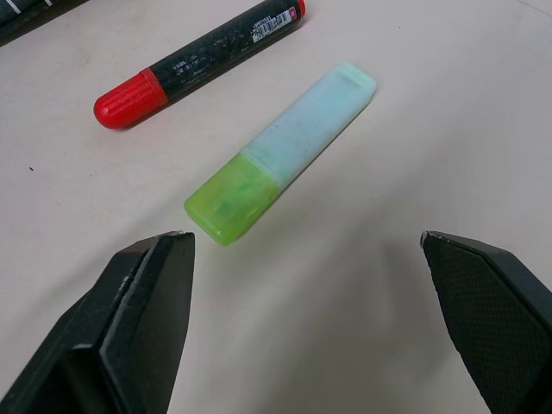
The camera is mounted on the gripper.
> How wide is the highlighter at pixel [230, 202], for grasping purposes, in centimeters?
Roughly 2.3 cm.
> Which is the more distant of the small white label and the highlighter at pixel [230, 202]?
The small white label.
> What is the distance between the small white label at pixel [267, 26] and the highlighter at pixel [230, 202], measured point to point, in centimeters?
Roughly 10.0 cm.
